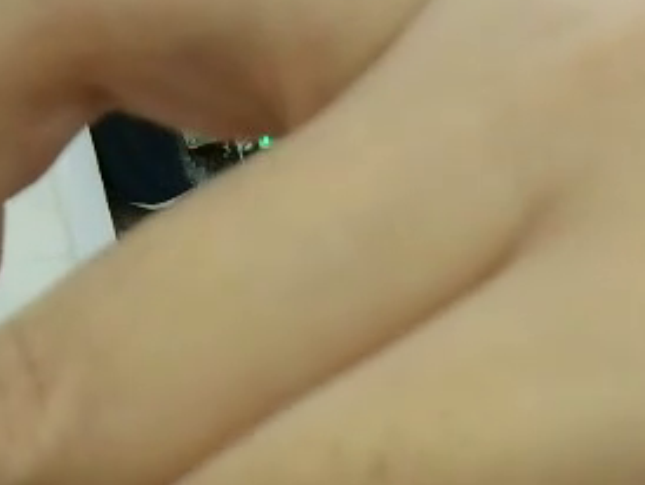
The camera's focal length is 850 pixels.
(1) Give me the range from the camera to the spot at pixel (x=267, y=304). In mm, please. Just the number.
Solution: 58
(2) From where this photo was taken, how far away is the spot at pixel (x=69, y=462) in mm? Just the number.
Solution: 57
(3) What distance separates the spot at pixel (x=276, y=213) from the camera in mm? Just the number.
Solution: 61
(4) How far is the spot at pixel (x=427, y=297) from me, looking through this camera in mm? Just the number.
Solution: 62
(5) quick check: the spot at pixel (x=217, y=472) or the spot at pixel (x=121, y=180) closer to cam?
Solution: spot at pixel (x=217, y=472)
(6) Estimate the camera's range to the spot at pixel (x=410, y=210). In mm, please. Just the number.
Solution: 64
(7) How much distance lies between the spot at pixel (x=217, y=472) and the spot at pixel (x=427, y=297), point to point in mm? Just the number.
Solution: 20
